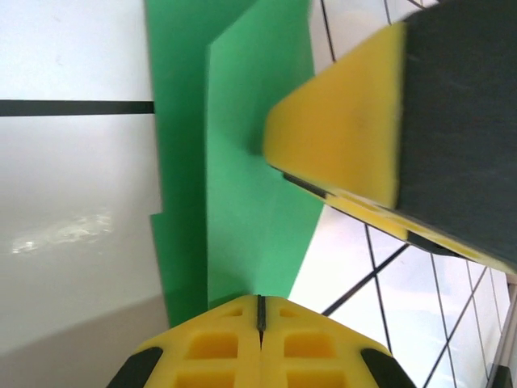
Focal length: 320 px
- the green paper seen at <182, 26> observed depth (cm): 11
- side shift to align with the green paper seen at <182, 26> (cm; use signs: + is right): -3
- Up/down (gripper camera) from the gripper axis to the green paper seen at <182, 26>: up
